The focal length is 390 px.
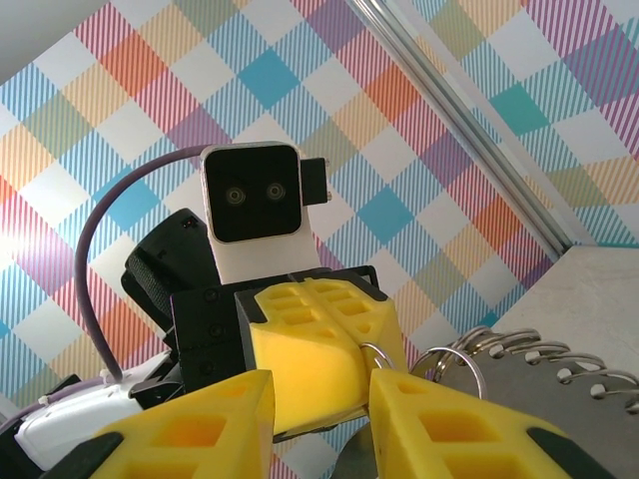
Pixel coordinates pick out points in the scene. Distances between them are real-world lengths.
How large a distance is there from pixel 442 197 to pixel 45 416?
2.380ft

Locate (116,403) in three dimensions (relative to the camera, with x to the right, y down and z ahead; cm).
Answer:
(-15.5, 12.8, 30.5)

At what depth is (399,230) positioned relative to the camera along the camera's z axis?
0.793 meters

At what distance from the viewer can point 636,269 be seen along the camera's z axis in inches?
24.21

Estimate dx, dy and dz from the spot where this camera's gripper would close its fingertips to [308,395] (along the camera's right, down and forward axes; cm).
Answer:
(-0.3, 0.7, 1.5)

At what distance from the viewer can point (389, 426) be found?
0.070 meters

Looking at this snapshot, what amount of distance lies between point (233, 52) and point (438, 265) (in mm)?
583

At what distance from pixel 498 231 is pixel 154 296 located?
2.514 feet

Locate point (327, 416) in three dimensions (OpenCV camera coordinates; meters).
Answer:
(0.004, 0.047, 0.105)

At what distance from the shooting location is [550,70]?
570 millimetres

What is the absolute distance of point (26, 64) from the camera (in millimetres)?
717

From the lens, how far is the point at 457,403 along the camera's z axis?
0.071m

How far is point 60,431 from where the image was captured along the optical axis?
338mm

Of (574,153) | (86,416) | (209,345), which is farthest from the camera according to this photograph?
(574,153)

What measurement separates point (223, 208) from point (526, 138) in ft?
2.316

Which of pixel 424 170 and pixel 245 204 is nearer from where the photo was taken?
pixel 245 204

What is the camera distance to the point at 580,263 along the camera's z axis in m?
0.724

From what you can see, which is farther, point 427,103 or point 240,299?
point 427,103

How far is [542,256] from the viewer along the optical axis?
84.8 centimetres

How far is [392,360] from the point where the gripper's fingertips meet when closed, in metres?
0.027

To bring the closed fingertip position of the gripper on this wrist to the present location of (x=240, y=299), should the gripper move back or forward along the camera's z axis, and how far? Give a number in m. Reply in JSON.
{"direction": "forward", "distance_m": 0.052}

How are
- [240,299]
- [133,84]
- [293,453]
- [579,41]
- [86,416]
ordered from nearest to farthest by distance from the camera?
[240,299], [86,416], [579,41], [133,84], [293,453]

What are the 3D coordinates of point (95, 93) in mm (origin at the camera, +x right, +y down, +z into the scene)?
(-397, -267, 704)

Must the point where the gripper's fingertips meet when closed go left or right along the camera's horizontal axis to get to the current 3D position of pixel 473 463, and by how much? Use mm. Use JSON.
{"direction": "right", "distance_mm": 22}

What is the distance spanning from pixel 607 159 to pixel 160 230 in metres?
0.668

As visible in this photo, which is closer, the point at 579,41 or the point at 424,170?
the point at 579,41

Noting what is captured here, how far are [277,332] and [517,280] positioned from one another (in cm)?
85.5
